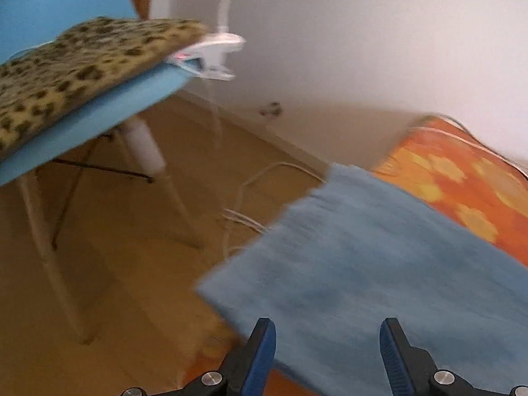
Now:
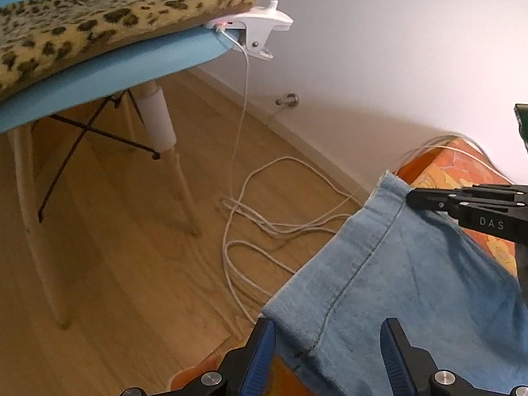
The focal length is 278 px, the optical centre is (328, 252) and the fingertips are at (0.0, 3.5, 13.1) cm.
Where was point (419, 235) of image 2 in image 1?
[371, 216]
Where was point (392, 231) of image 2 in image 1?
[339, 215]
